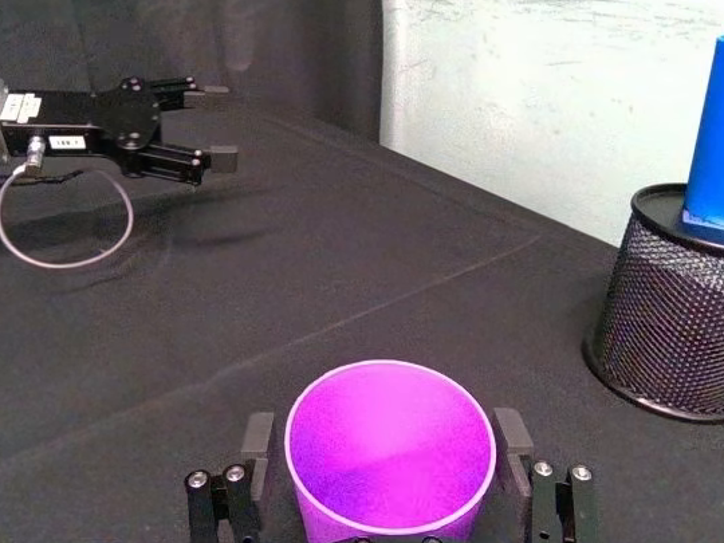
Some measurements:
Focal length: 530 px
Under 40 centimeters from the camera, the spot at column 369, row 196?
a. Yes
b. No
b.
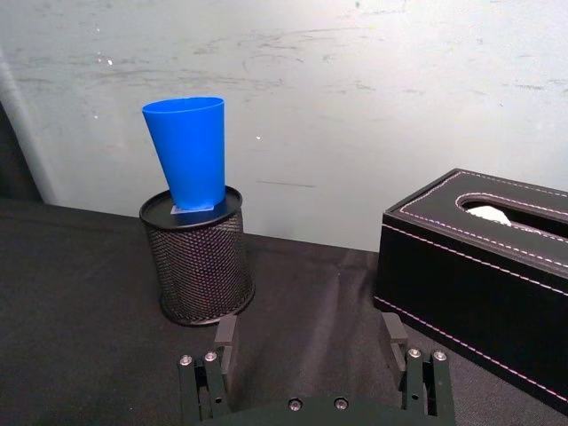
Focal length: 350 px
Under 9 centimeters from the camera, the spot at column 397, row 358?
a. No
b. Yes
a.
